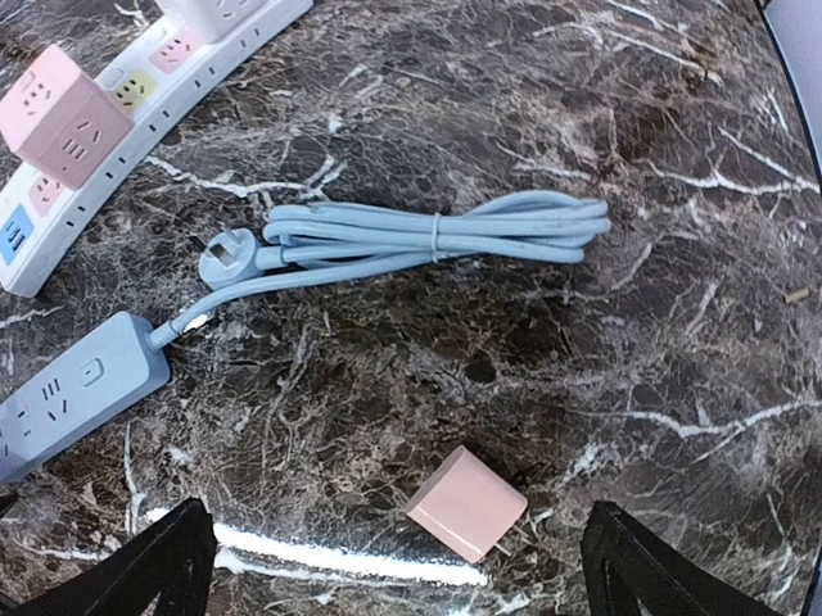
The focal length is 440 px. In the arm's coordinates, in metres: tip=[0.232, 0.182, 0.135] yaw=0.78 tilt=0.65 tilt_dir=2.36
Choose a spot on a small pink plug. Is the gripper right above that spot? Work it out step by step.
Small pink plug: pixel (465, 504)
Where the gripper would land: (404, 460)
Offset right in the image ≈ 0.028 m
Offset up in the image ≈ -0.018 m
Image right, in the arm's axes = (cos(yaw), sin(yaw)) = (cos(0.78), sin(0.78)) = (0.711, 0.703)
Image up, in the arm's axes = (-sin(yaw), cos(yaw)) = (-0.703, 0.711)
Move = offset right · image right + offset up · image up = 0.028 · (0.711, 0.703) + (-0.018) · (-0.703, 0.711) = (0.033, 0.007) m
New position = tip + move = (0.232, 0.182) + (0.033, 0.007) = (0.265, 0.189) m
Length of the move = √(0.033² + 0.007²) = 0.034 m
Lined up (within 0.02 m)? 0.034 ≥ 0.02, so no
